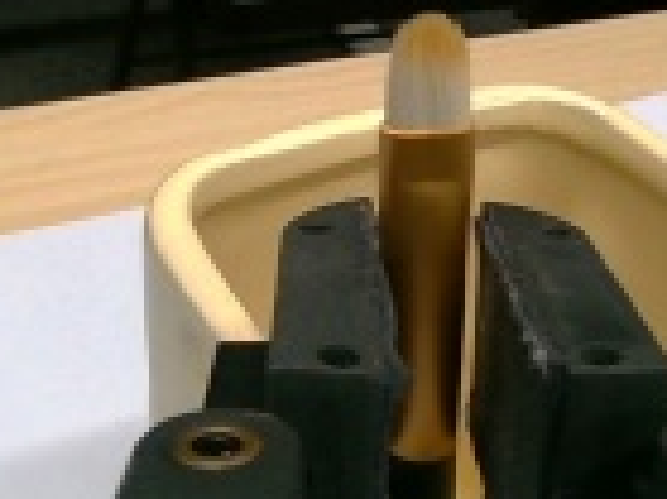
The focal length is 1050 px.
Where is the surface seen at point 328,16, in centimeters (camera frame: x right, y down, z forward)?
(-0.4, -23.1, 105.0)

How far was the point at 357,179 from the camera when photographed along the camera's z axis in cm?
16.0

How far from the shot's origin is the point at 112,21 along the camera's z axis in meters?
1.801

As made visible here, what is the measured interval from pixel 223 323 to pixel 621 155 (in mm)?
84

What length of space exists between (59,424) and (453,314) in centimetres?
16.8

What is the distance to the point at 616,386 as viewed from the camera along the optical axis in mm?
78

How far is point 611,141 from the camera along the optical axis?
0.539 ft

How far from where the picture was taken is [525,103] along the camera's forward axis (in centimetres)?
16.7

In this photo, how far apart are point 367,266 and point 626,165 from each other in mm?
79

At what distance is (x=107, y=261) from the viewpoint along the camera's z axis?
299 mm

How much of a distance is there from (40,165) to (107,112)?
4.4 cm

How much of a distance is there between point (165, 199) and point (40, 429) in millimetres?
129

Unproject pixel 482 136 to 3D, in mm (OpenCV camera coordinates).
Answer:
(24, -18, 169)

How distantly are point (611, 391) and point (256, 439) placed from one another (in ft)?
0.089

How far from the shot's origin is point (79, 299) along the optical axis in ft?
0.935

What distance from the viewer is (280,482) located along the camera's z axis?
0.069 meters

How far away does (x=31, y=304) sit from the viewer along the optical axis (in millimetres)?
281

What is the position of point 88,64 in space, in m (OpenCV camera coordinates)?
(-0.388, -0.292, 1.678)
